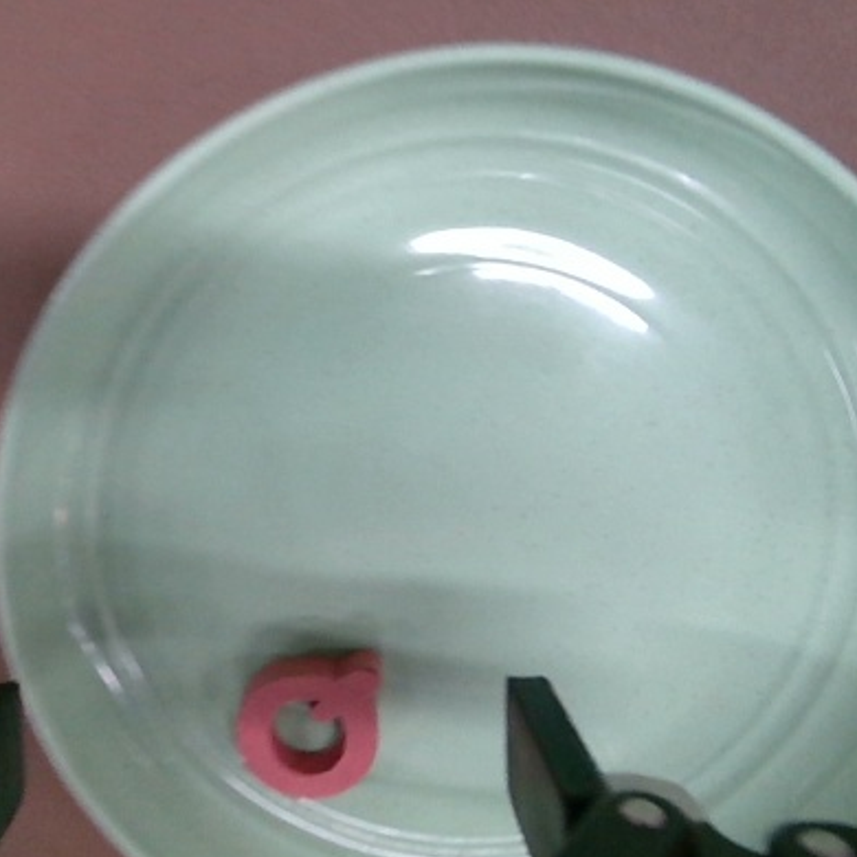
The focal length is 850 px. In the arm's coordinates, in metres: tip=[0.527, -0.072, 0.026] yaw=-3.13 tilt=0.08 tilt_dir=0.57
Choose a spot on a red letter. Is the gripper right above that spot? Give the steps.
Red letter: pixel (310, 726)
Spot straight below the gripper: (279, 629)
Offset right in the picture ≈ 0.008 m
Offset up in the picture ≈ -0.023 m
Picture right, in the arm's axes = (cos(yaw), sin(yaw)) = (cos(-3.13), sin(-3.13)) = (-1.000, -0.012)
Picture up, in the arm's axes = (-sin(yaw), cos(yaw)) = (0.012, -1.000)
Move = offset right × picture right + offset up × picture up = 0.008 × (-1.000, -0.012) + (-0.023) × (0.012, -1.000) = (-0.008, 0.023) m
New position = tip + move = (0.527, -0.072) + (-0.008, 0.023) = (0.519, -0.049) m
Distance to move = √((-0.008)² + 0.023²) = 0.024 m
Lined up (within 0.02 m)? 0.024 ≥ 0.02, so no
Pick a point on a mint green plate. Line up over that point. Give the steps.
Mint green plate: pixel (491, 409)
Spot straight below the gripper: (279, 629)
Offset right in the picture ≈ 0.047 m
Offset up in the picture ≈ 0.050 m
Picture right, in the arm's axes = (cos(yaw), sin(yaw)) = (cos(-3.13), sin(-3.13)) = (-1.000, -0.012)
Picture up, in the arm's axes = (-sin(yaw), cos(yaw)) = (0.012, -1.000)
Move = offset right × picture right + offset up × picture up = 0.047 × (-1.000, -0.012) + 0.050 × (0.012, -1.000) = (-0.046, -0.051) m
New position = tip + move = (0.527, -0.072) + (-0.046, -0.051) = (0.481, -0.123) m
Distance to move = √((-0.046)² + (-0.051)²) = 0.069 m
Lined up to begin with (within 0.02 m)? 0.069 ≥ 0.02, so no
